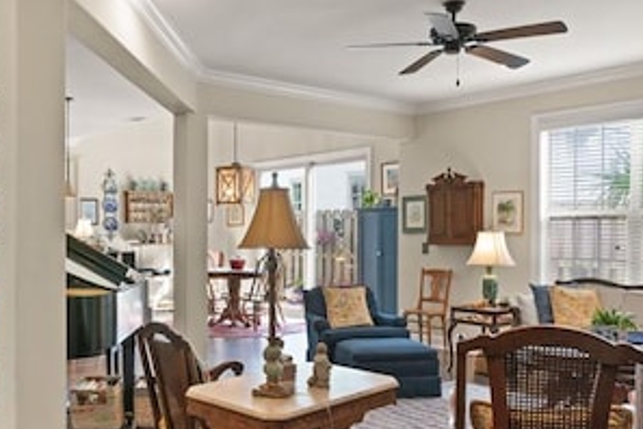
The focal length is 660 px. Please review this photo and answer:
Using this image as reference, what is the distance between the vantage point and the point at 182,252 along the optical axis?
564cm

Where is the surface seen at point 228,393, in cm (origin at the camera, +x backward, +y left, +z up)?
(-256, 37, -71)

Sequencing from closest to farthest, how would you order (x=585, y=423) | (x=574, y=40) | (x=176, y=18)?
(x=585, y=423) < (x=176, y=18) < (x=574, y=40)

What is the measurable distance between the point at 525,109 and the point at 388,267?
106 inches

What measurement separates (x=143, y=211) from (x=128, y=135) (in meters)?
1.25

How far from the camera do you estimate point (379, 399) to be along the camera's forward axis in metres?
2.73

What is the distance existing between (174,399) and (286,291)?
8.25 m

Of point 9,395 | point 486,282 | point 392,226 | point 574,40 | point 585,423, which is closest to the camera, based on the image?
point 585,423

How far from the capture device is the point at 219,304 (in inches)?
413

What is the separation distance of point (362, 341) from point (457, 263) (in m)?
2.31

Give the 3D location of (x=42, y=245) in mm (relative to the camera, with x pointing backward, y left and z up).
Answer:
(-2542, 1136, -126)

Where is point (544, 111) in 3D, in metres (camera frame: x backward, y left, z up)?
(-6.98, -2.12, 0.99)

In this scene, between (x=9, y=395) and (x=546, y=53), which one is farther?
(x=546, y=53)

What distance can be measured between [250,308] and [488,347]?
8.78 m

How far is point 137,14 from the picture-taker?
412cm

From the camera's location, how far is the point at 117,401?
428 cm

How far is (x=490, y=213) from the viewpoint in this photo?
7313 millimetres

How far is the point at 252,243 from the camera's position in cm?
296

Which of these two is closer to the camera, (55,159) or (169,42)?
(55,159)

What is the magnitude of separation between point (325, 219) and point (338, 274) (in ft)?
2.73

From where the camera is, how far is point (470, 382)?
248 inches

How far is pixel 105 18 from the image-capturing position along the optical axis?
3472 millimetres

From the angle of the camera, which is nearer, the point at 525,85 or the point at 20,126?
the point at 20,126
